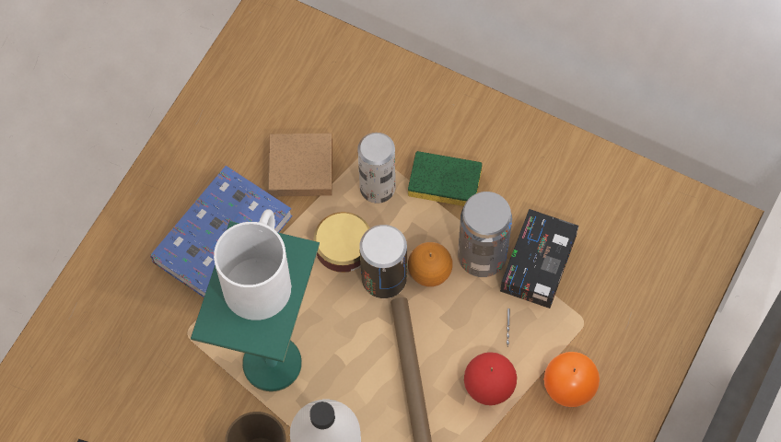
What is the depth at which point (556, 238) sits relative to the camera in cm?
231.8

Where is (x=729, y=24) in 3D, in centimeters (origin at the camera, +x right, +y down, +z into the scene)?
(47.1, -27.3, 222.5)

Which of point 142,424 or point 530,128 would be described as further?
point 530,128

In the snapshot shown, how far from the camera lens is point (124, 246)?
2.364m

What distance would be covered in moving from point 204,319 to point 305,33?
661 millimetres

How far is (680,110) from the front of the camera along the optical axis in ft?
8.132

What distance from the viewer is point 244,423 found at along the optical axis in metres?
2.189

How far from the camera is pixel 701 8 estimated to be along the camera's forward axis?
222.7 cm

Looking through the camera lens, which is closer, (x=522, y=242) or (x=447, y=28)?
(x=522, y=242)

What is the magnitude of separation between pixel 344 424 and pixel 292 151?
0.563 meters

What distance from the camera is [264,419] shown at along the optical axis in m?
2.187

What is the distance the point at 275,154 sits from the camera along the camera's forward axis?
94.32 inches

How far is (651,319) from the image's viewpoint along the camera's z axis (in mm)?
2309

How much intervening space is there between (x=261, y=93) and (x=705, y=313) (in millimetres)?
750

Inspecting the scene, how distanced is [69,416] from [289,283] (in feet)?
1.505

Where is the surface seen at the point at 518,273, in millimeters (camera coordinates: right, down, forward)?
(183, 75, 2296)
